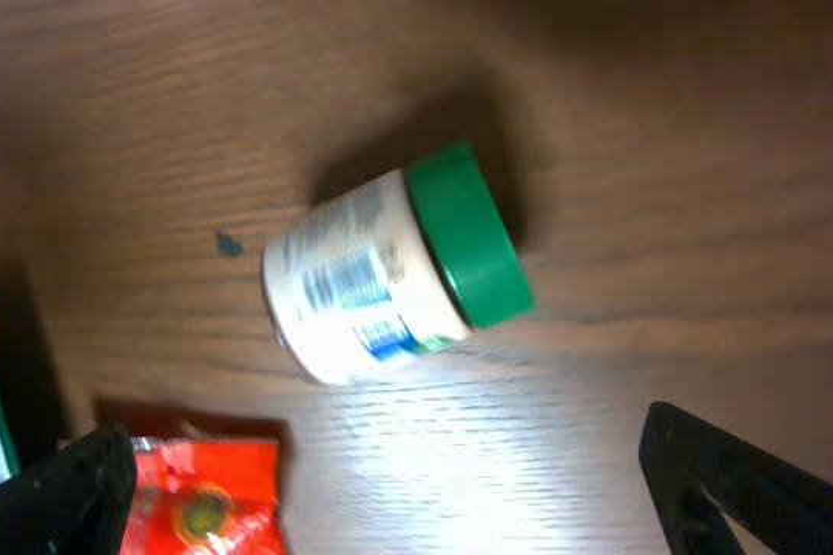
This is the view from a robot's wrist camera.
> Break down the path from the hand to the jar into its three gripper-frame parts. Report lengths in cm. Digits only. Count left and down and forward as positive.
-0.6, -0.6, 7.1
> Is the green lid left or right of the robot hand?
right
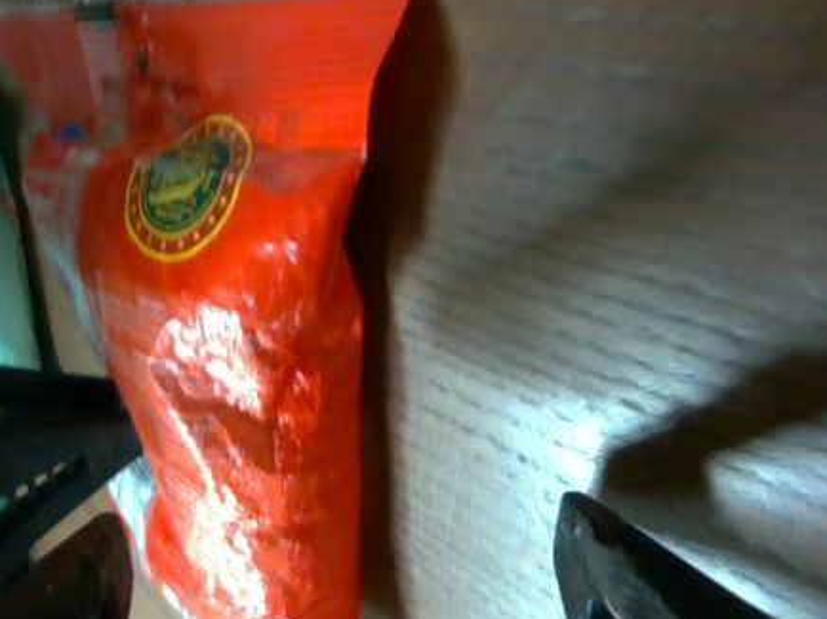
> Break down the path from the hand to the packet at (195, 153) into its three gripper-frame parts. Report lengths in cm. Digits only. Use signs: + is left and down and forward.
2.4, -5.4, 4.3
